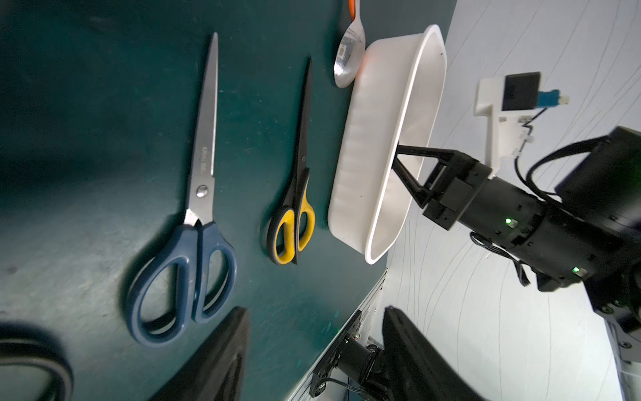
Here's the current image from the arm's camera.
- Suppose you list the objects from nearest to farthest relative to the camera. Is the blue scissors located at (194, 241) listed later than the yellow-and-black scissors located at (285, 219)?
[1] yes [2] no
- 2
- Would a rule saying the gripper must be to the left of the blue scissors located at (194, 241), in the camera's view, be satisfied?
[1] yes [2] no
- 2
- If the blue scissors located at (194, 241) had to be moved to sit on the centre marker, should it go right or left?
[1] right [2] left
- 1
